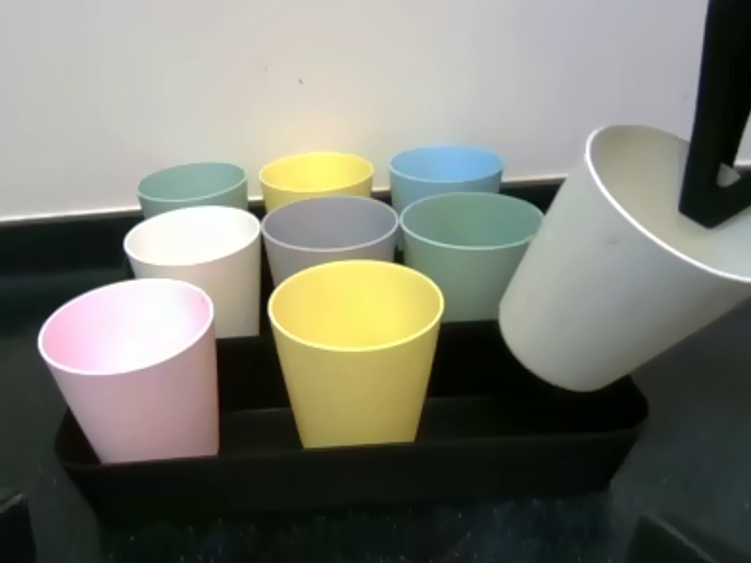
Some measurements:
camera depth of the shallow black tray: 10.7 inches
the pink cup seen at x=127, y=337 physical width: 2.7 inches
the yellow cup seen at x=354, y=308 grasp width: 2.7 inches
lens-to-yellow cup seen at x=354, y=308 distance: 12.5 inches
